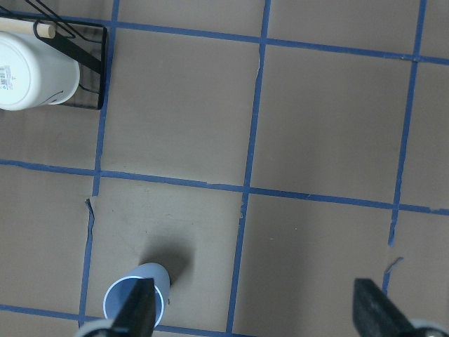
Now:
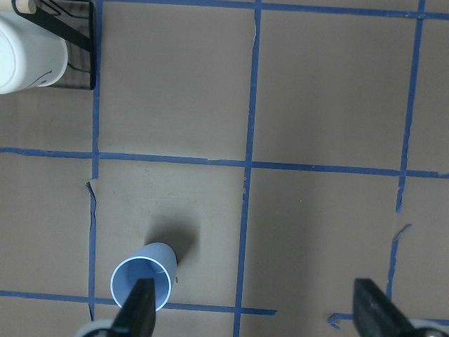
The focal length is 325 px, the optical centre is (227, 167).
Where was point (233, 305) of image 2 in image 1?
[223, 330]
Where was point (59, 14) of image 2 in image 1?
[73, 37]
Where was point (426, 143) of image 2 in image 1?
[419, 179]
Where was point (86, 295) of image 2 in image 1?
[77, 312]
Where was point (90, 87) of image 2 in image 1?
[98, 107]
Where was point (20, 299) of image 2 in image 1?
[9, 313]
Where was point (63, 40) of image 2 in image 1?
[76, 62]
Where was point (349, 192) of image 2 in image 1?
[343, 222]
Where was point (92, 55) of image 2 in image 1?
[102, 77]
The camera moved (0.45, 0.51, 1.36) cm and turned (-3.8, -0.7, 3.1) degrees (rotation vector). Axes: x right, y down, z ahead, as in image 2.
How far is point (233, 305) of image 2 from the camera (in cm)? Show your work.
Match in image 1: (223, 330)
Lens distortion: small
Corrected for the turn = (223, 330) rotated by (3.8, 0.7, -3.1) degrees = (235, 304)
Disparity in x = 235 - 233 = 2 px, too small to triangulate
Estimated depth: about 53.6 cm
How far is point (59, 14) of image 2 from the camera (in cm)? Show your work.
Match in image 1: (73, 37)
Lens distortion: small
Corrected for the turn = (73, 37) rotated by (3.8, 0.7, -3.1) degrees = (66, 21)
Disparity in x = 66 - 59 = 7 px, too small to triangulate
Estimated depth: about 48.8 cm
